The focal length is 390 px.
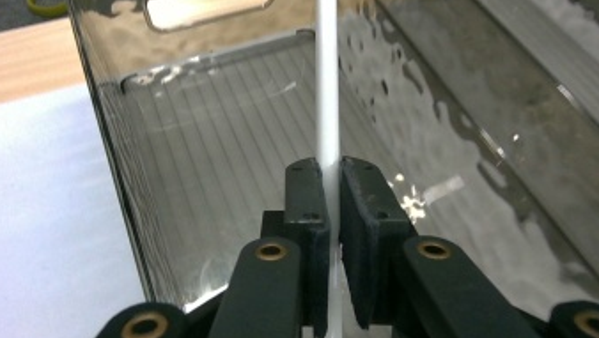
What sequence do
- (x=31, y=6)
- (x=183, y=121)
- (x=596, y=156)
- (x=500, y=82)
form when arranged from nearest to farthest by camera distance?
1. (x=596, y=156)
2. (x=500, y=82)
3. (x=183, y=121)
4. (x=31, y=6)

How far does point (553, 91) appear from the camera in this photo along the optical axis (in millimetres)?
190

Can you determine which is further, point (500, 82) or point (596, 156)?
point (500, 82)

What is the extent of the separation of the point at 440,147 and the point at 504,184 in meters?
0.041

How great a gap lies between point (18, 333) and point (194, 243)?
91 millimetres

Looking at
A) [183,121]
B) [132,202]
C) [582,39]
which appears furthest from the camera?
[582,39]

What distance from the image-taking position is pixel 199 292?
0.651 ft

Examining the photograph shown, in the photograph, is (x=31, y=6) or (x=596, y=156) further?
(x=31, y=6)

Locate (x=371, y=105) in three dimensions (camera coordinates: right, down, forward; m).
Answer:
(0.047, -0.042, 0.253)

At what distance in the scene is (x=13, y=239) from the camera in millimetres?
207

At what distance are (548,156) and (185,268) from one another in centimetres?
20.4

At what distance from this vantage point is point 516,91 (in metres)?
0.211

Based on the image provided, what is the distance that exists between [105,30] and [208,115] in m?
0.078

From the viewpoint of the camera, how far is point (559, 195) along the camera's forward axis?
0.685ft

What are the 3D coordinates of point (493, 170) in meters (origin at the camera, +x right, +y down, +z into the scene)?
(0.087, 0.001, 0.173)

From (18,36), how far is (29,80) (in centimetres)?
5.0

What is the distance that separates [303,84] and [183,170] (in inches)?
4.06

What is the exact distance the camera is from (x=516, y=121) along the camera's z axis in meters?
0.218

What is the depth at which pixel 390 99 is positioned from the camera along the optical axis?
22.9cm

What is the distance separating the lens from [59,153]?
0.767 ft

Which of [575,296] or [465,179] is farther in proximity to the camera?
[465,179]

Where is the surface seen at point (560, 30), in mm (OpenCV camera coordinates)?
(221, -117, 322)

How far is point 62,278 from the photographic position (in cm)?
19.9
